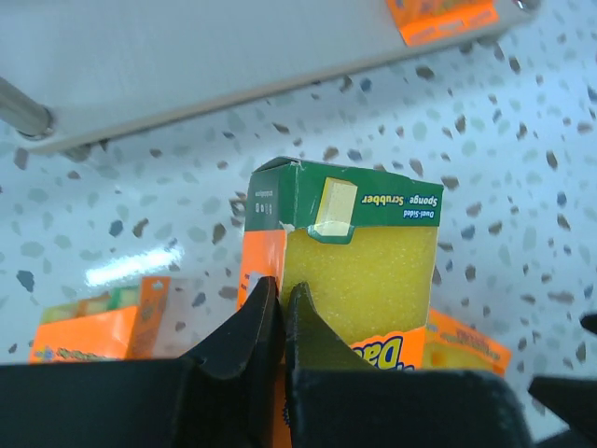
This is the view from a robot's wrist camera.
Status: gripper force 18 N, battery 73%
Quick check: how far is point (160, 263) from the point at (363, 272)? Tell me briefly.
~25.2 cm

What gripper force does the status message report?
18 N

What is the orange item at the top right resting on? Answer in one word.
Shelf

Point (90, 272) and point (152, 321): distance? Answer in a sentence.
It's about 8.5 cm.

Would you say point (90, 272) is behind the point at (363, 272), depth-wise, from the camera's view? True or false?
true

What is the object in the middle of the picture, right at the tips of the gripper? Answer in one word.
Box

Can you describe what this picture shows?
A dark gripper is at a green, yellow and orange sponge scrubber box above a speckled floor, with more orange packaging around it and a pale shelf at the top.

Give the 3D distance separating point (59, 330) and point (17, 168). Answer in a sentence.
It's about 18.2 cm.

